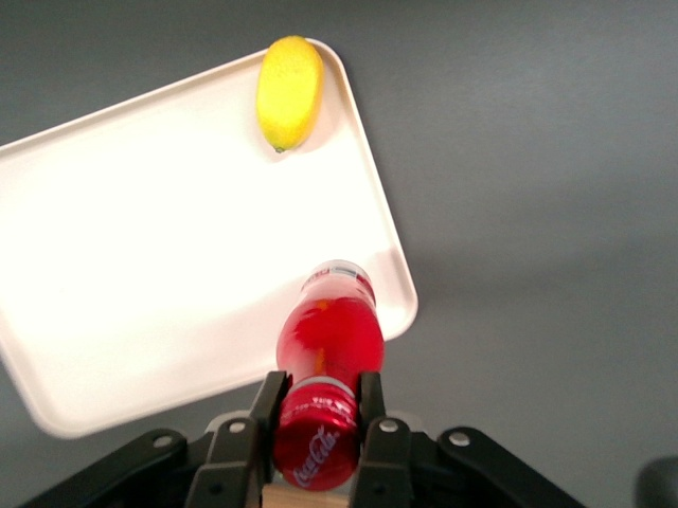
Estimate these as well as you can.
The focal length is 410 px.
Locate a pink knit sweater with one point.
can't see any pink knit sweater
If I'm looking through this camera, how far away is the bottle in inches?
6.6 inches
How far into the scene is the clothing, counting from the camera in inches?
not in the image
Tell me how far into the scene the tray located at (158, 255) sits, measured from the camera. Use inches.
14.0 inches
